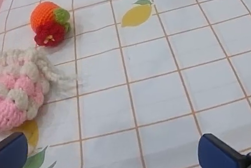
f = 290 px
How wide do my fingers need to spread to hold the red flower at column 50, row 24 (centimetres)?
3.2 centimeters wide.
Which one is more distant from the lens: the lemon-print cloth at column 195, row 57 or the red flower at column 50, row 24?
The red flower, I'd say.
